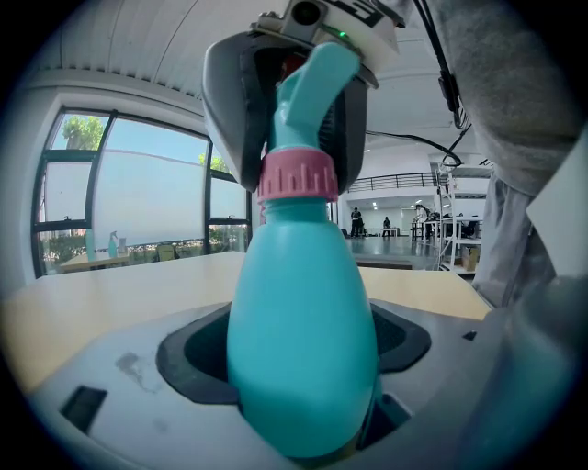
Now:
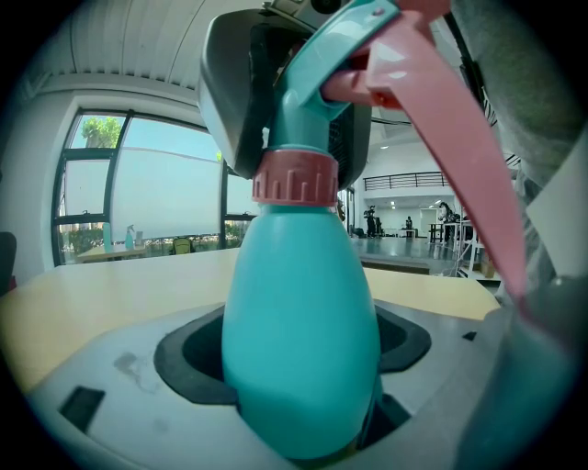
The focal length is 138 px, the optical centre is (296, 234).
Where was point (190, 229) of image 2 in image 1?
[173, 234]
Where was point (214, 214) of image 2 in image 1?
[198, 218]
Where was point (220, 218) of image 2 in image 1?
[204, 222]
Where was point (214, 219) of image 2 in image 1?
[198, 224]
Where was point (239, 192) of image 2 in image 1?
[223, 195]
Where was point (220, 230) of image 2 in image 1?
[204, 235]
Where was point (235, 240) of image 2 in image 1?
[219, 244]
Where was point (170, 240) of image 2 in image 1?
[152, 247]
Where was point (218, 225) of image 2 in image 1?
[201, 230]
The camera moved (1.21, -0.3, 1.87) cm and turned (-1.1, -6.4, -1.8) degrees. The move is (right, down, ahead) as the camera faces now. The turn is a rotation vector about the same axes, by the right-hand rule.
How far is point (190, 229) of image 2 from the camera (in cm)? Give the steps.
Same point in image 1: (173, 234)
Lens distortion: too large to triangulate
Depth: about 190.0 cm
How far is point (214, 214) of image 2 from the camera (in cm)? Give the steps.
Same point in image 1: (198, 218)
Lens distortion: too large to triangulate
Depth: about 219.1 cm
